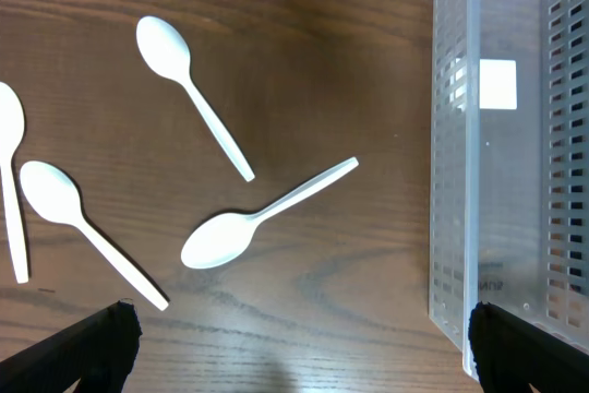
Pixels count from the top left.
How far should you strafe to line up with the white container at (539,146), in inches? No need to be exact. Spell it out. nine inches to the right
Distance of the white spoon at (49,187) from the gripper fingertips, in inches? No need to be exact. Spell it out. twelve inches
